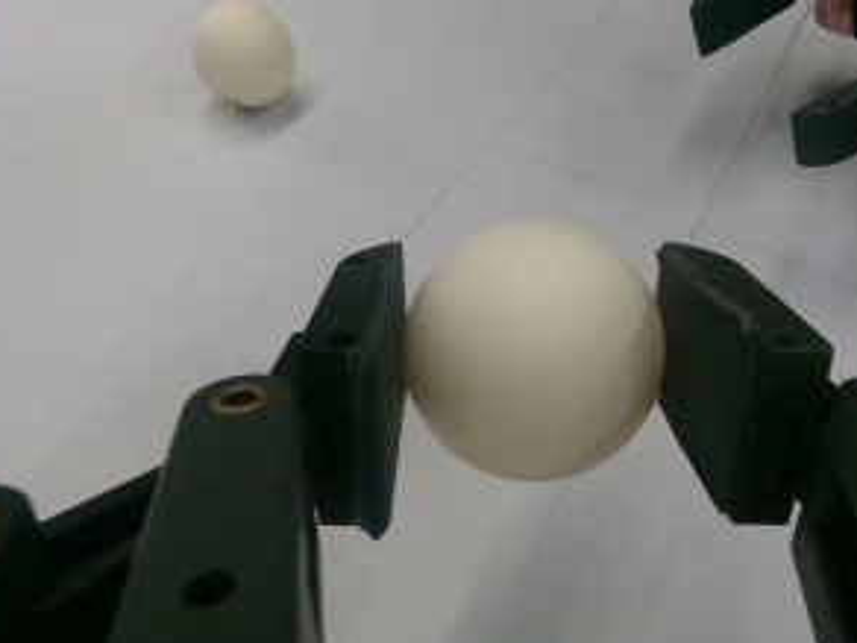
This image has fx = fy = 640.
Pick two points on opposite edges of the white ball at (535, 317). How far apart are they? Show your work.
Actual size: about 4.3 cm
Endpoints: (535, 221), (535, 480)
Size in pixels = 480 - 221 = 259 px
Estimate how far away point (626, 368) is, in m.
0.101
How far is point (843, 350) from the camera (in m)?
0.218
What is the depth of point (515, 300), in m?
0.099
